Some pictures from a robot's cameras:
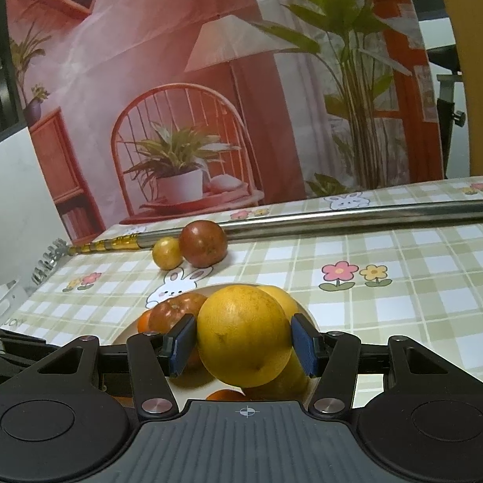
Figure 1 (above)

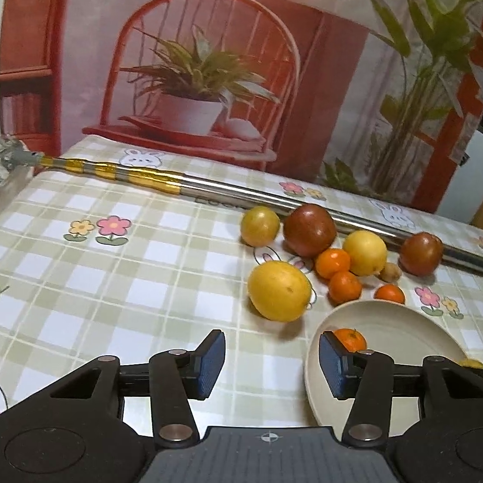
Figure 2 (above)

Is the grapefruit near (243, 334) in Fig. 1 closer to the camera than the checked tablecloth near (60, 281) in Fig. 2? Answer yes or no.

yes

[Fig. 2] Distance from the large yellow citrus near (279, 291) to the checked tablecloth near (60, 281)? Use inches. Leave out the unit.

7.9

